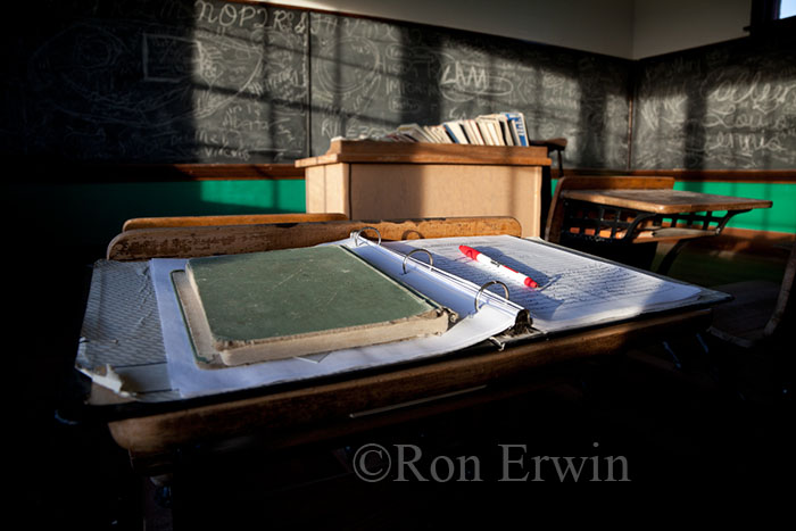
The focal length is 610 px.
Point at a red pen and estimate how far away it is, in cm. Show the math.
Position in the image: (498, 266)
Endpoints: (458, 246), (538, 287)
Span in the image = √((538 - 458)² + (287 - 246)²) = 90 px
Physical span ≈ 9.1 cm
Depth = focal length · physical span / span in the image = 610 · 9.1 / 90 = 61.7 cm
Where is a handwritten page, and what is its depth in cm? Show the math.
Position in the image: (557, 280)
Endpoints: (382, 243), (694, 298)
Span in the image = √((694 - 382)² + (298 - 243)²) = 317 px
Physical span ≈ 28.8 cm
Depth = focal length · physical span / span in the image = 610 · 28.8 / 317 = 55.4 cm
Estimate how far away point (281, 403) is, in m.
0.367
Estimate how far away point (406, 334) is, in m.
0.425
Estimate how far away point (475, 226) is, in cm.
77.1
